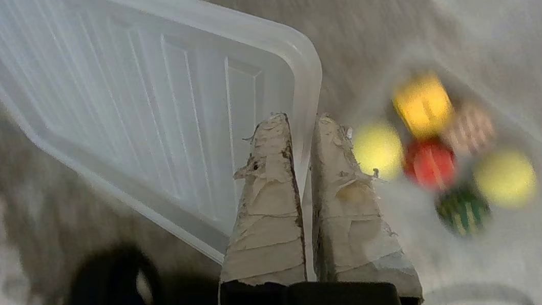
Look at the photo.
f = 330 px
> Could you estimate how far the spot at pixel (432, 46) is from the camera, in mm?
About 400 mm
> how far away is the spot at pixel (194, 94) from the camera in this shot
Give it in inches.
About 7 in
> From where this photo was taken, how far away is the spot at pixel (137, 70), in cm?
About 19 cm
